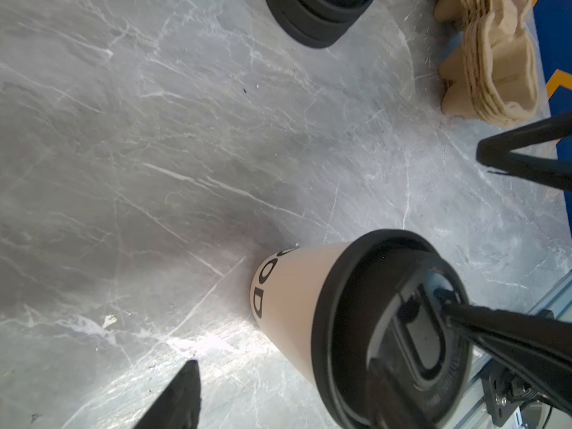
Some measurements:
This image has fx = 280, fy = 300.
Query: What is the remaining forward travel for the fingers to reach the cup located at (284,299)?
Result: 2.3 inches
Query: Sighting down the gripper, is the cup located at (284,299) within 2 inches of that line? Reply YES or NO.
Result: YES
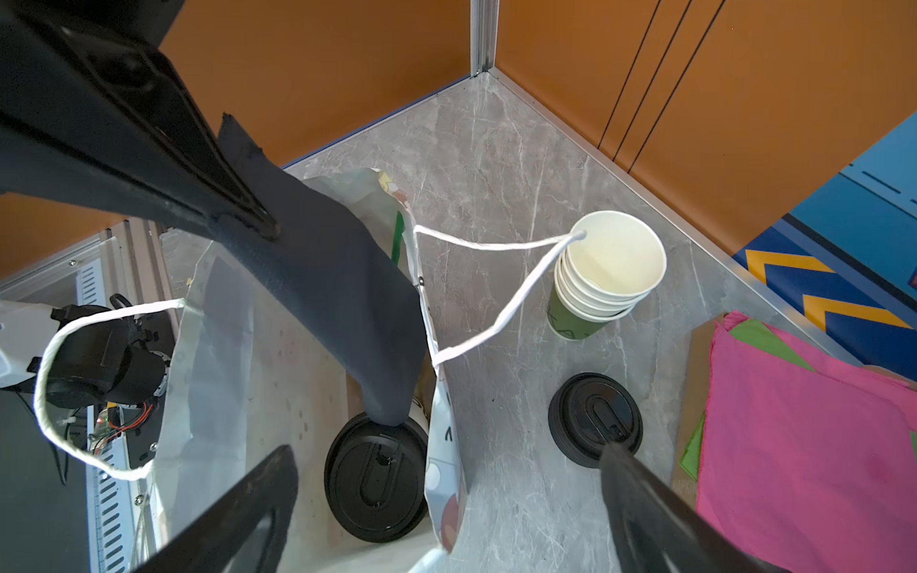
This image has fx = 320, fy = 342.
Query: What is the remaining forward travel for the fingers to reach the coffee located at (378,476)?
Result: 3.5 inches
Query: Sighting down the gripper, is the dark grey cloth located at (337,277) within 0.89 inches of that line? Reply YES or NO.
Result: NO
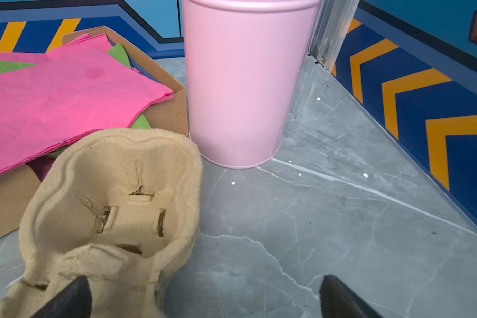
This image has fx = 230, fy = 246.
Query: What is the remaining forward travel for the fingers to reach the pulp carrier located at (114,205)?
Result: 3.5 inches
